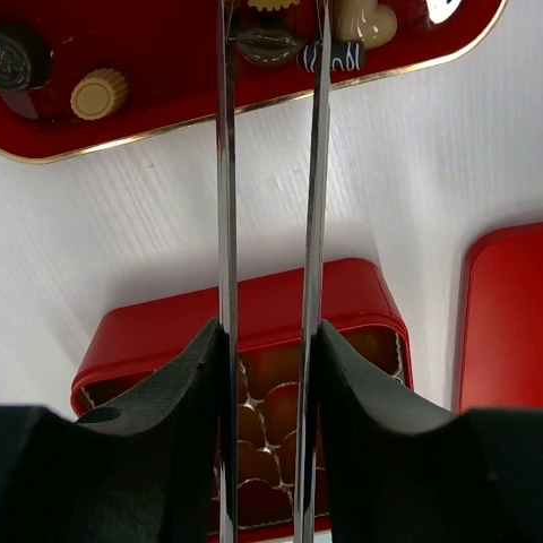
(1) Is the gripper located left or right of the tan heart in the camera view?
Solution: left
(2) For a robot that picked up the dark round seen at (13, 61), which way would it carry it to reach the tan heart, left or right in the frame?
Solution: right
